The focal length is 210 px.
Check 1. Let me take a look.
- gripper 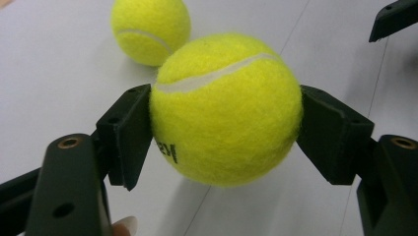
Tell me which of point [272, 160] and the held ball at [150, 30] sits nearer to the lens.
Point [272, 160].
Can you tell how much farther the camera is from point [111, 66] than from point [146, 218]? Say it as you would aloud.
Six centimetres.
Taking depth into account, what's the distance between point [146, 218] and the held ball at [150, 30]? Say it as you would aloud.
Fourteen centimetres.
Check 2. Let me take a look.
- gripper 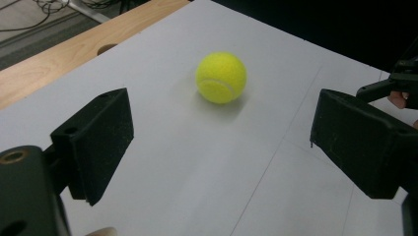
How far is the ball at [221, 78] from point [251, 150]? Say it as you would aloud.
Nine centimetres.
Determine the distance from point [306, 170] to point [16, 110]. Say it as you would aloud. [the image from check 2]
Thirty-five centimetres.
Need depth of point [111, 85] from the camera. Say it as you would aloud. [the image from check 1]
Twenty centimetres.
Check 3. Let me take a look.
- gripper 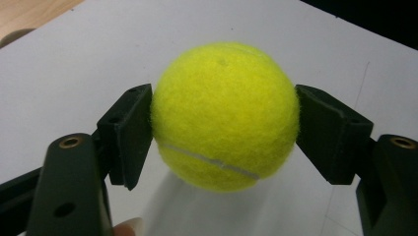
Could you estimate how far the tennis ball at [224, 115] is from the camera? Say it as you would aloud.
Eight centimetres.
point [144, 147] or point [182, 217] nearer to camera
Point [144, 147].
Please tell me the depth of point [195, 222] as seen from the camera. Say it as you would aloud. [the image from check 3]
Fourteen centimetres.
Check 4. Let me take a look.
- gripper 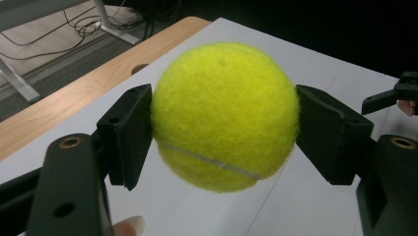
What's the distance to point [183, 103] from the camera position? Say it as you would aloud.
Nine centimetres.
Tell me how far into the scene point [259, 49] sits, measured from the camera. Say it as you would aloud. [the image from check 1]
Nine centimetres.
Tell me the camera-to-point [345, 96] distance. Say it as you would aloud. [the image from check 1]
Twenty centimetres.
